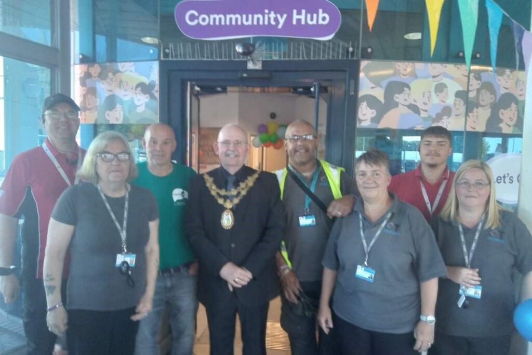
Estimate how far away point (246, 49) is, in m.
3.271
